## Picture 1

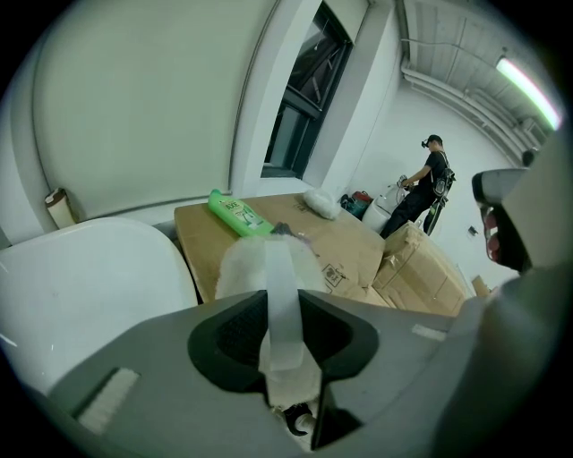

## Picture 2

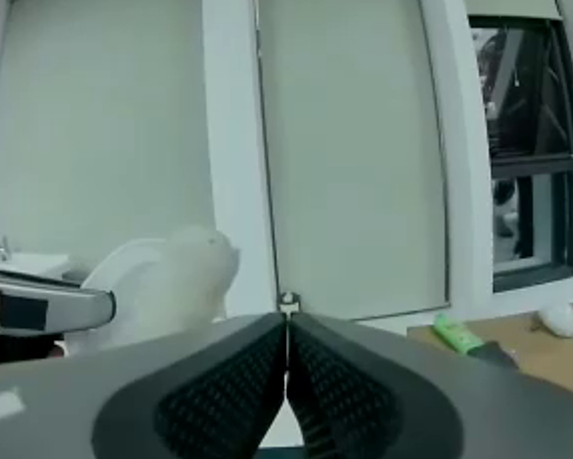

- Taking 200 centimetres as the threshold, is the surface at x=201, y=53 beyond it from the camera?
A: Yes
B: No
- B
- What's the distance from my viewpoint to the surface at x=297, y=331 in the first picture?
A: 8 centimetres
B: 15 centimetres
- A
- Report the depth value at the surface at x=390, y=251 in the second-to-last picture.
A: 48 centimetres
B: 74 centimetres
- A
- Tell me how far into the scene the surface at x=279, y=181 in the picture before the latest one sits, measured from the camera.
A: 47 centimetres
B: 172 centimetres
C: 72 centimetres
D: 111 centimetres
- D
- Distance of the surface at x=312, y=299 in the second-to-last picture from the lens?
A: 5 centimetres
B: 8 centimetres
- B
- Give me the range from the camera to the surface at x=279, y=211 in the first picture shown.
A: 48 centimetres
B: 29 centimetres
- A
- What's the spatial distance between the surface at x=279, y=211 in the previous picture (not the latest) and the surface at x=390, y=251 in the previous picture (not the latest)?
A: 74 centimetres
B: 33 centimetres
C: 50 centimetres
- C
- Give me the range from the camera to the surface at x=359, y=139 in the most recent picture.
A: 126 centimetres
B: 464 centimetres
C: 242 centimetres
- A
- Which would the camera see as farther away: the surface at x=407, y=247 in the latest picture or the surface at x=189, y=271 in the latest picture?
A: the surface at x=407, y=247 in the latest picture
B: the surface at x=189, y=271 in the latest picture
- A
